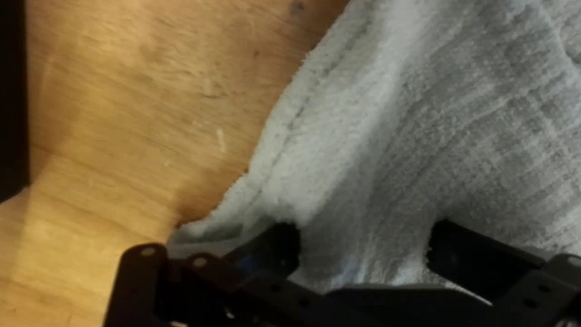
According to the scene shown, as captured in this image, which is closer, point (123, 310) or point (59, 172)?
point (123, 310)

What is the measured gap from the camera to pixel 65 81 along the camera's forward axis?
12.3 cm

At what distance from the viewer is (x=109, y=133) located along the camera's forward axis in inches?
5.10

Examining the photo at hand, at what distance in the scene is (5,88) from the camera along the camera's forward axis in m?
0.115

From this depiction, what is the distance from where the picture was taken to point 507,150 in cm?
12.4

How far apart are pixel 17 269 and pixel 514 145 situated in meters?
0.214

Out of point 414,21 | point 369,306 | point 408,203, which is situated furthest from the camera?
point 408,203

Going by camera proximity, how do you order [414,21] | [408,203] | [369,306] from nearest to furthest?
[369,306] < [414,21] < [408,203]

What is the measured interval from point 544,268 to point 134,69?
15.5 centimetres

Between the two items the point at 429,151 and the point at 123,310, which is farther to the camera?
the point at 429,151

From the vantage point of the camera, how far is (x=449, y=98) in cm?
12.2

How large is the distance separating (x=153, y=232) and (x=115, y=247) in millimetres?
19

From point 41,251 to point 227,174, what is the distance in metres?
0.091

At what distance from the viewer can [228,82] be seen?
0.124 meters

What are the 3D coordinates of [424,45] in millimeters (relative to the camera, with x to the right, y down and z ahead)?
(46, -42, 116)

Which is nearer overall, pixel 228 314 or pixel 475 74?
pixel 228 314

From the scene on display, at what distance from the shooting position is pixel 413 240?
0.443 ft

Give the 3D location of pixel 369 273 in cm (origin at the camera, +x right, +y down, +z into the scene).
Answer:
(3.2, 4.5, 13.8)

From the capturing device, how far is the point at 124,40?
0.118 metres

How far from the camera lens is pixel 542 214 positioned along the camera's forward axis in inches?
5.16

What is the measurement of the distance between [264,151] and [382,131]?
0.045 meters

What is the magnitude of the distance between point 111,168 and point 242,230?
0.191ft

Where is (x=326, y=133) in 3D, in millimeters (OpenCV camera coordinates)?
(12, -11, 117)
